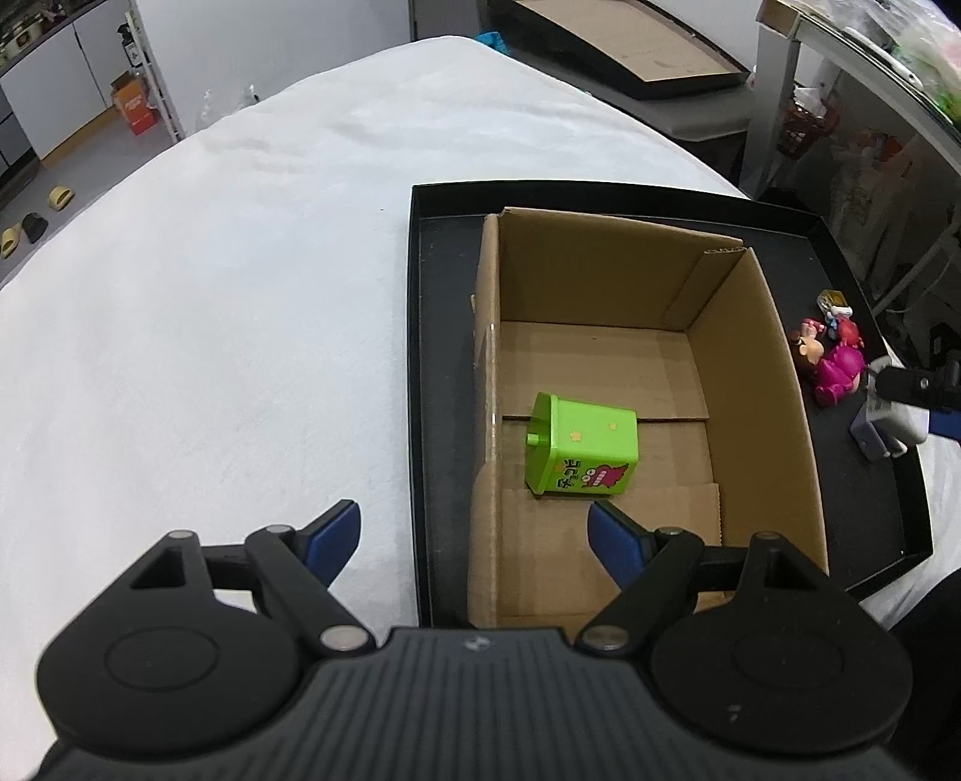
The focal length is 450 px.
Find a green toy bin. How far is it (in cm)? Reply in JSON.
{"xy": [580, 448], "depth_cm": 20.3}
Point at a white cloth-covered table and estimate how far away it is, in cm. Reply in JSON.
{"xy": [210, 301], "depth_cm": 30.6}
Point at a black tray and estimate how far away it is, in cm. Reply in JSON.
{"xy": [445, 373], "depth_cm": 27.6}
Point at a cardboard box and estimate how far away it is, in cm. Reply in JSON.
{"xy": [601, 289], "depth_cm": 25.1}
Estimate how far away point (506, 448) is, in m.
0.248
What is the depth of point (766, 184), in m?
0.583
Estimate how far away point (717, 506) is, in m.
0.231
